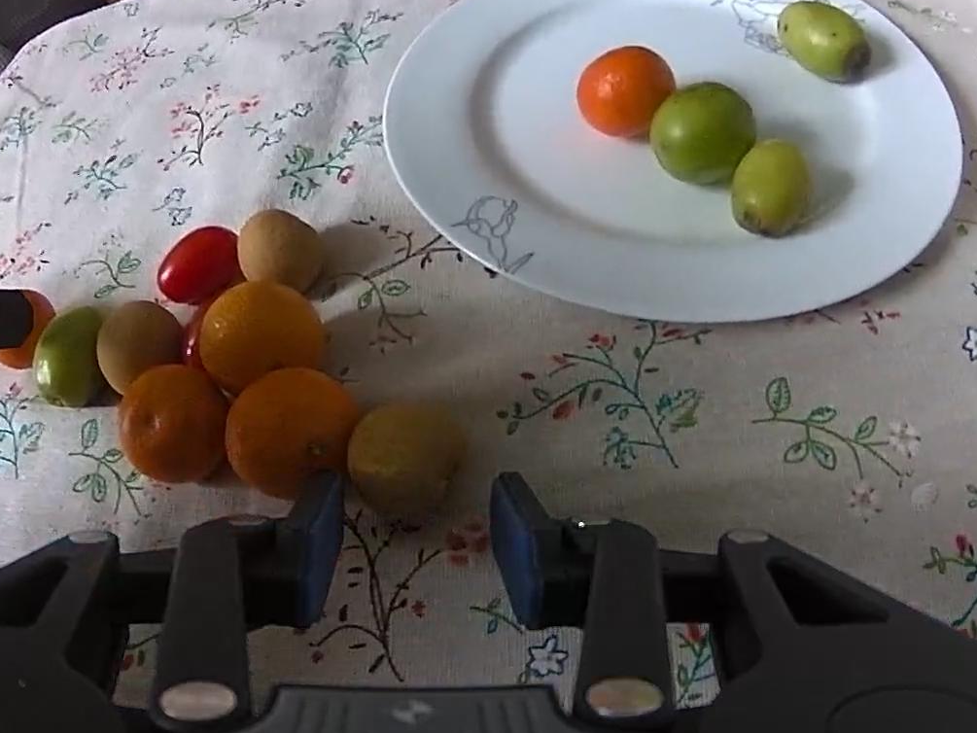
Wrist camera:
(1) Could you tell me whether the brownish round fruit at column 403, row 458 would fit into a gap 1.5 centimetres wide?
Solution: nope
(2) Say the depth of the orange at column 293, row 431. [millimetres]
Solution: 170 millimetres
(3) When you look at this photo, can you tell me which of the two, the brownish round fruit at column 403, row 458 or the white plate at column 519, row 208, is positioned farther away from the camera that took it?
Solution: the white plate
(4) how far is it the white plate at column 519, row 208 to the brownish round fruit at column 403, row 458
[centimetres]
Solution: 8.9 centimetres
